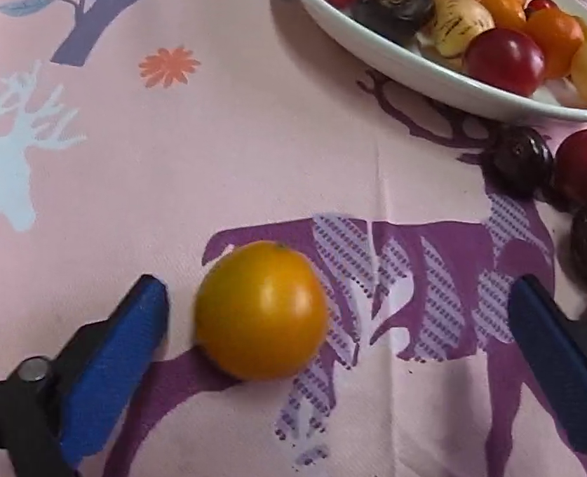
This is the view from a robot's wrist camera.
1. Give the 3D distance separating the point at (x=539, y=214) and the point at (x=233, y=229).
Around 13.5 cm, point to point.
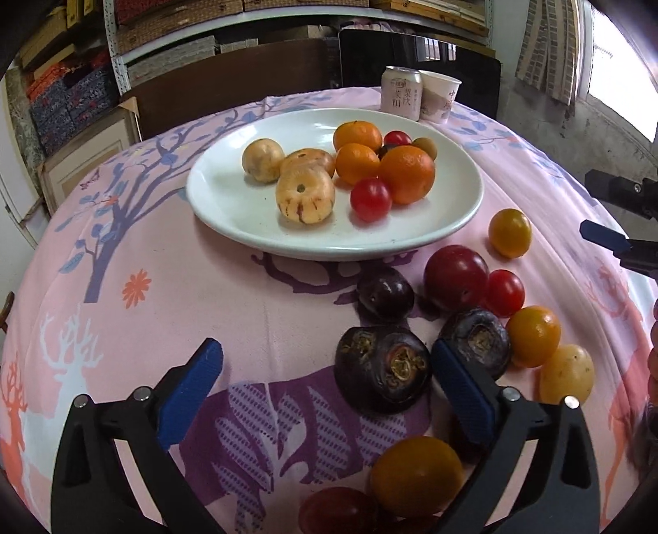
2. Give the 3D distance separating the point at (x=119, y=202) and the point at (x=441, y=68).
Around 132.9 cm, point to point.
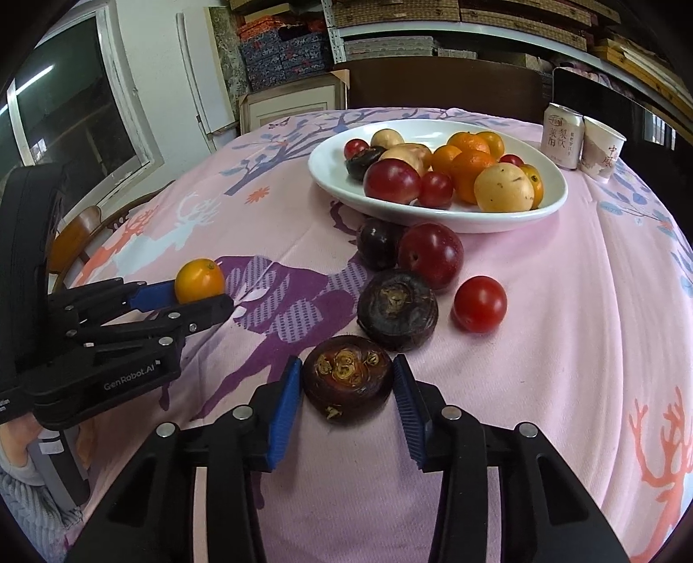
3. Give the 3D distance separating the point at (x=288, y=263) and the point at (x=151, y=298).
Around 10.7 cm, point to point.
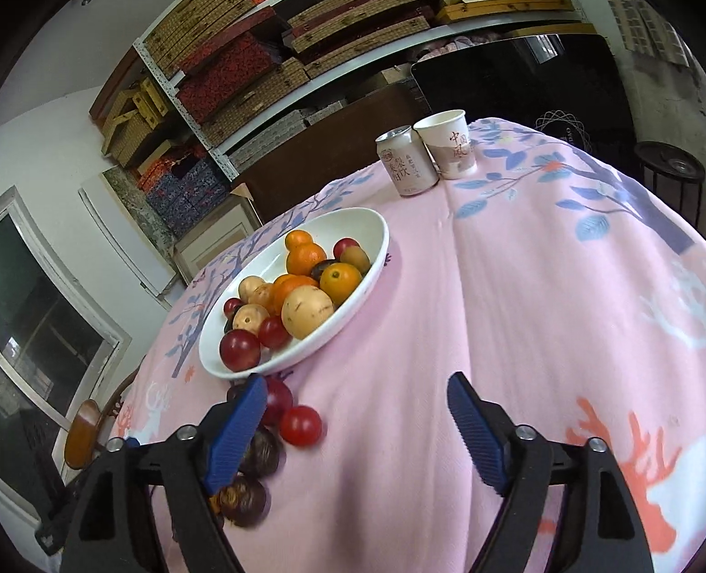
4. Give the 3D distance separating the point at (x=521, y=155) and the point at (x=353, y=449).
Around 37.1 cm, point to point.
